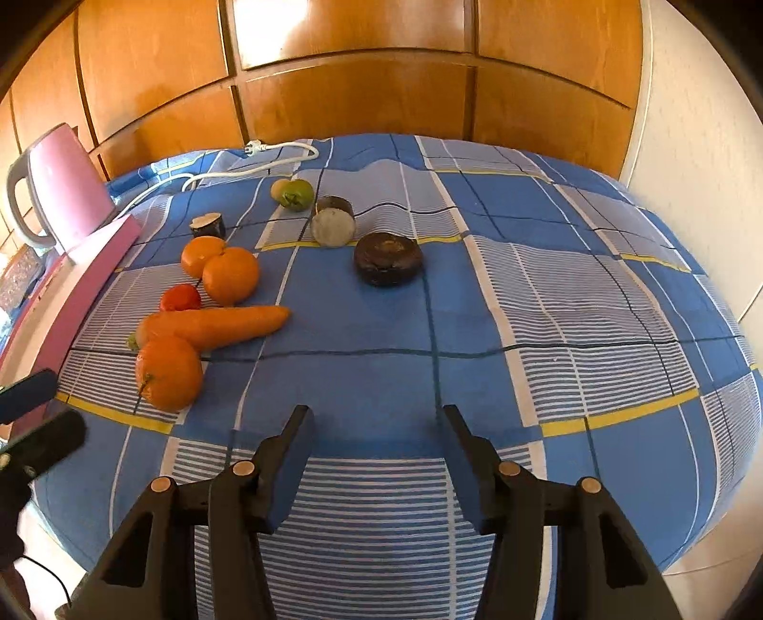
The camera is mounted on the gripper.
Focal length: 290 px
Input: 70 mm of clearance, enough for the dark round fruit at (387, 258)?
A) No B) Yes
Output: B
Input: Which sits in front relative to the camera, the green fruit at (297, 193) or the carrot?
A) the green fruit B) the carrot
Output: B
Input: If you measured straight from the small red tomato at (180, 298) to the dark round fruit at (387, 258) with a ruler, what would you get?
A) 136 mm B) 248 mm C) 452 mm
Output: A
